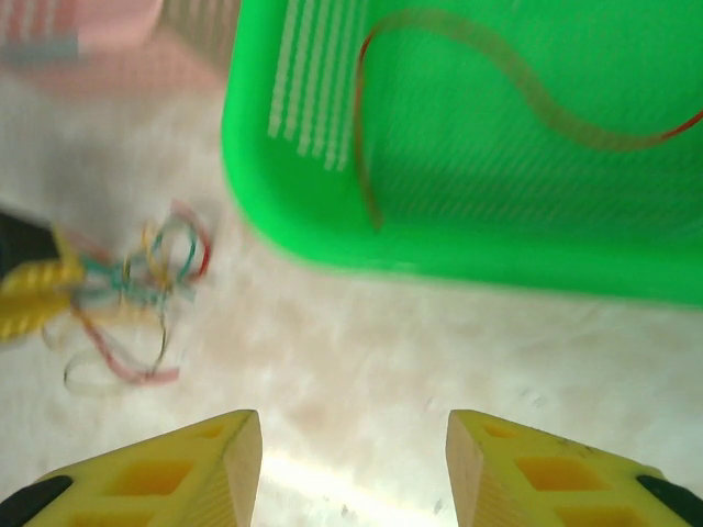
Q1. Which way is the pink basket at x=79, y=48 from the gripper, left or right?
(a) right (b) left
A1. (b) left

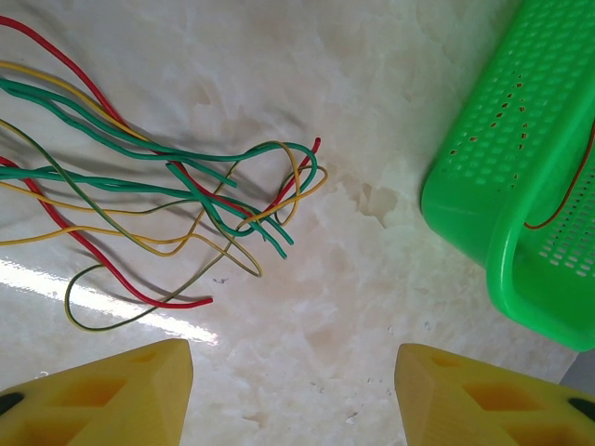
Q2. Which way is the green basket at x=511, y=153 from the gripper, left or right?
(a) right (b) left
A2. (a) right

